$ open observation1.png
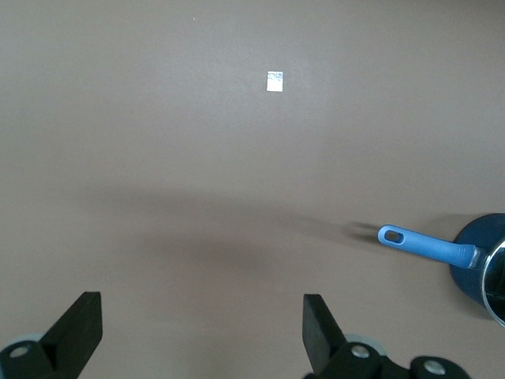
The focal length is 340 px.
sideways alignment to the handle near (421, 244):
28.8 cm to the right
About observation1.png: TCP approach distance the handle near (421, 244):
31.2 cm
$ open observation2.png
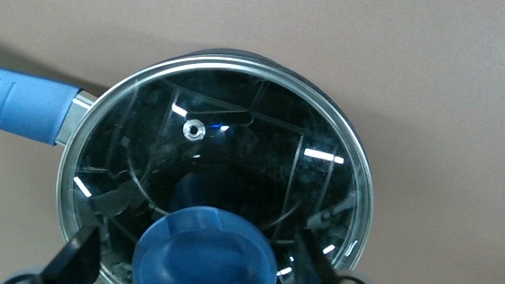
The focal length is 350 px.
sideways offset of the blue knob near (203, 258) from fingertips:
0.3 cm to the right
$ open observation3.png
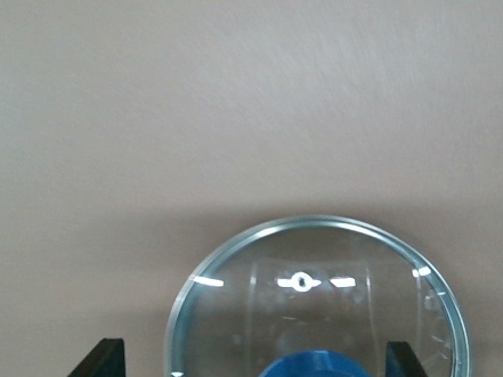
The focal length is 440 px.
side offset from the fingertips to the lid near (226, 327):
2.3 cm to the left
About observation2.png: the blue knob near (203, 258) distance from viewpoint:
14.8 cm
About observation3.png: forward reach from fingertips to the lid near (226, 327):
8.4 cm
